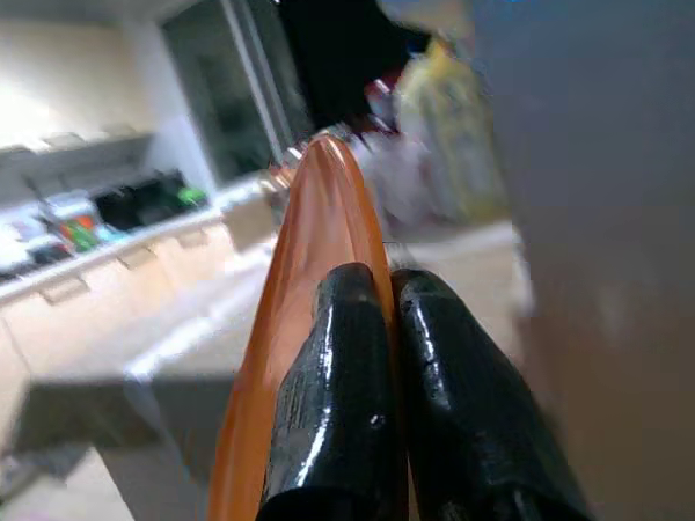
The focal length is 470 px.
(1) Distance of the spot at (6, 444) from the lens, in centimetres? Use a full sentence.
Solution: Measured from the camera, the spot at (6, 444) is 60.5 centimetres away.
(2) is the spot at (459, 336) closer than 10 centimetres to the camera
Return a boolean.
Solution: true
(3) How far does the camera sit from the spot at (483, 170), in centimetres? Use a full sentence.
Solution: The spot at (483, 170) is at a depth of 60.2 centimetres.
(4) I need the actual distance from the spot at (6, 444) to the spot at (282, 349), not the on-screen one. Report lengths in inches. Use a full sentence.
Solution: Measured point to point, the spot at (6, 444) and the spot at (282, 349) are 23.8 inches apart.
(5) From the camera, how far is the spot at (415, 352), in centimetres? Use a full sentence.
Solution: Seen from the camera, the spot at (415, 352) lies at a depth of 6.9 centimetres.
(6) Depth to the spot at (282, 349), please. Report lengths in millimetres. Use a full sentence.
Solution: Relative to the camera, the spot at (282, 349) sits at a depth of 210 millimetres.
